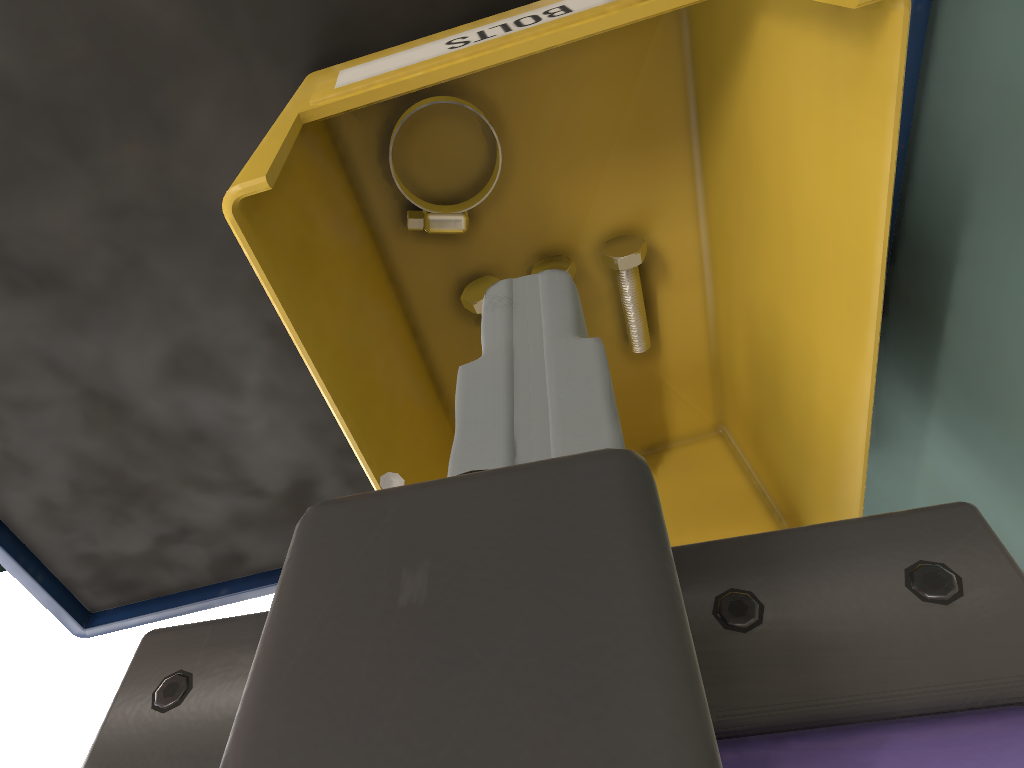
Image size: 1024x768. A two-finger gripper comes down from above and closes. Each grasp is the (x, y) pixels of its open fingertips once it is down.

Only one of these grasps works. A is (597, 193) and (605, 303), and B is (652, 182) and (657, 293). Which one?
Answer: A

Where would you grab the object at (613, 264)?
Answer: [[610, 200], [624, 291]]

